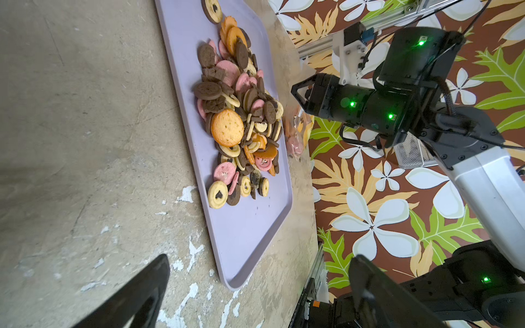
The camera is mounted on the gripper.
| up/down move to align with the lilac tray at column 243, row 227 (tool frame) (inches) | down: 4.4 |
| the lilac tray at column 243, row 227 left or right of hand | left |
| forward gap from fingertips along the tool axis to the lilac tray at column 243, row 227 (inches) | 5.4 |
